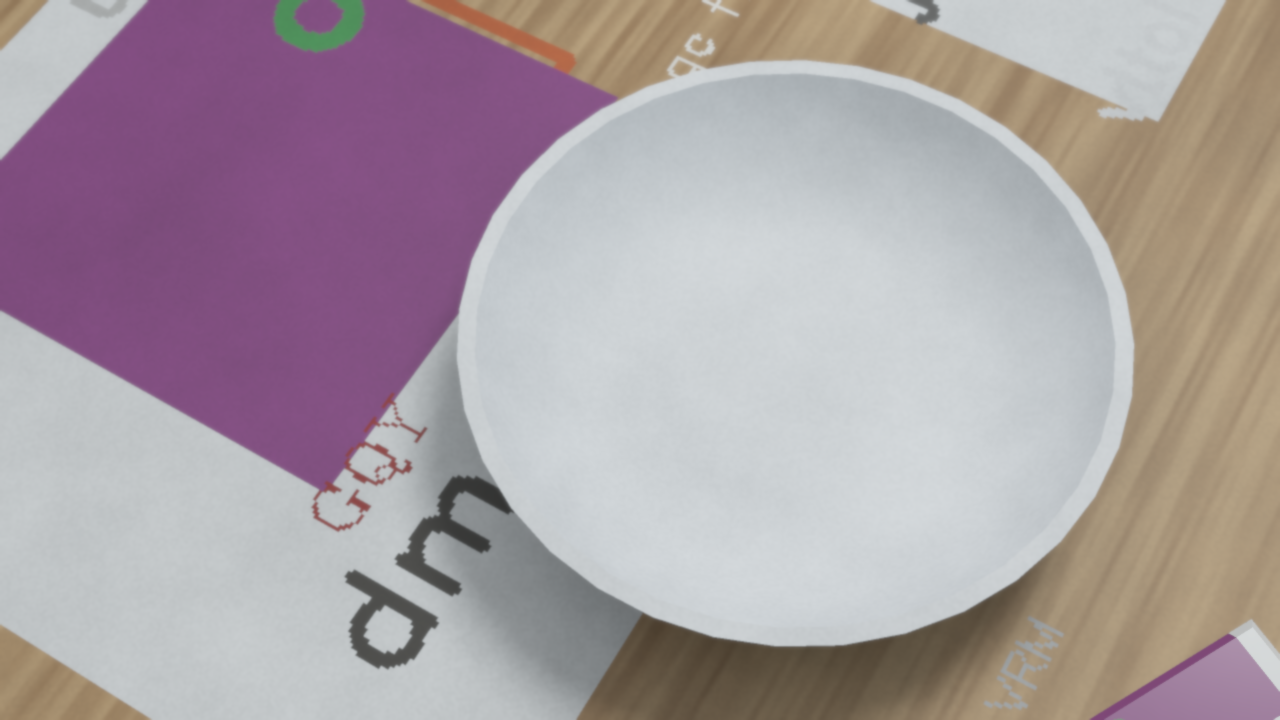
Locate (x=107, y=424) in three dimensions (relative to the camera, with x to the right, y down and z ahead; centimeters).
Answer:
(-9.6, 1.2, 31.3)

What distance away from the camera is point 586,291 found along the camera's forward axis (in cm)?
31.4

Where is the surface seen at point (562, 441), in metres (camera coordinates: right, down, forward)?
(-0.013, 0.014, 0.297)

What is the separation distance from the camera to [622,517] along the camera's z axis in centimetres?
29.1

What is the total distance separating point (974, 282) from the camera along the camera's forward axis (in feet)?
1.025

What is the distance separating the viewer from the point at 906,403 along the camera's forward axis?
0.304 m

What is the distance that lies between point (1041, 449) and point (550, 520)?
8.3 centimetres

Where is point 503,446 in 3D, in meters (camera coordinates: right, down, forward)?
(-0.022, 0.014, 0.285)

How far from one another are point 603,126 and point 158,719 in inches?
5.02

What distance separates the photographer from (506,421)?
0.954 ft

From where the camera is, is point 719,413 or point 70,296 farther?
point 70,296

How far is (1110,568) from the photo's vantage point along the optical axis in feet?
0.959

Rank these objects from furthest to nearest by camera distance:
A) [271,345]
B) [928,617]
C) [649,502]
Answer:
[271,345] > [649,502] > [928,617]

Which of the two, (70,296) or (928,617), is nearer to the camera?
(928,617)

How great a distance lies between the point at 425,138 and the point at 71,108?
72 millimetres

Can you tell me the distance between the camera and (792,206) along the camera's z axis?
0.324 metres

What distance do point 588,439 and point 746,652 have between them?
0.045m

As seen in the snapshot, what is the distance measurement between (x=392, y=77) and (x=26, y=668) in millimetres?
134

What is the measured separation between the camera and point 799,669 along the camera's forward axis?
286mm

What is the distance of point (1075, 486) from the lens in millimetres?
277

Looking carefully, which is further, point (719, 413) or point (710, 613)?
point (719, 413)

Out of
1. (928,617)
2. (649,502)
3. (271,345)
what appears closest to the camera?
(928,617)

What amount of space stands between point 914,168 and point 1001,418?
0.165ft
